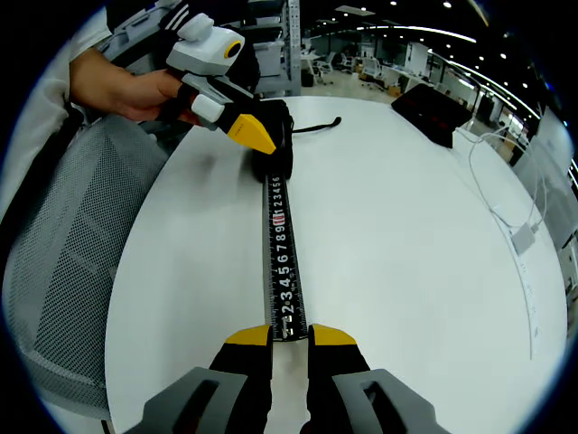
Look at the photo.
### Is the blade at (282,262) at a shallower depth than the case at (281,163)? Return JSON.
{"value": true}

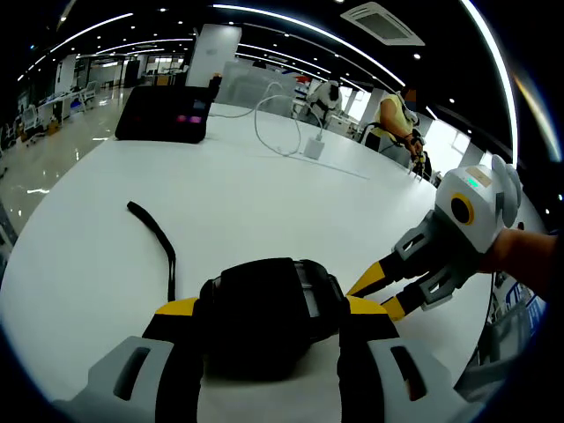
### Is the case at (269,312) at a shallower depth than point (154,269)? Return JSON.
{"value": true}

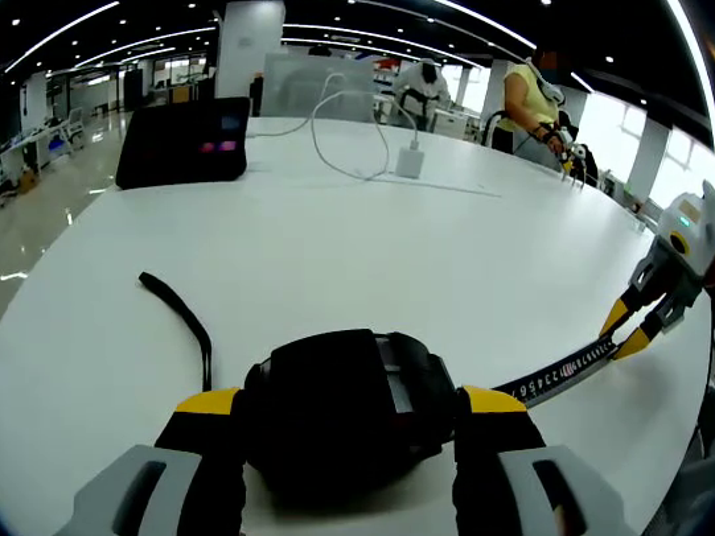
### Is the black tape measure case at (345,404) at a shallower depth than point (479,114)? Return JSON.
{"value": true}

